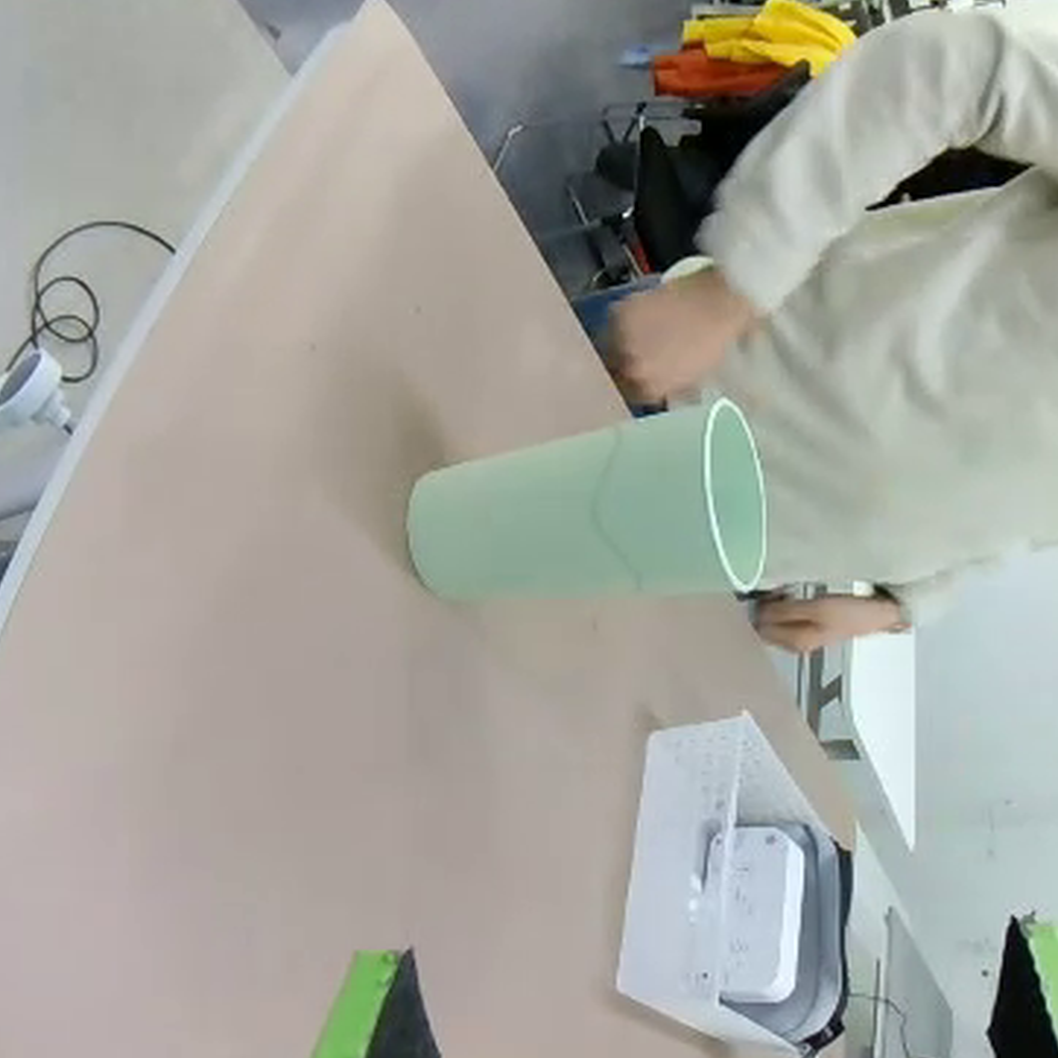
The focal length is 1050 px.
distance camera the cup
Tell me briefly.

The distance between the lens and the cup is 18.0 inches.

I'm curious how wide the cup is. Tell me briefly.

Side to side, the width of the cup is about 2.9 inches.

What would a ruler say the cup is, lengthwise? Tell me briefly.

The length of the cup is about 6.8 inches.

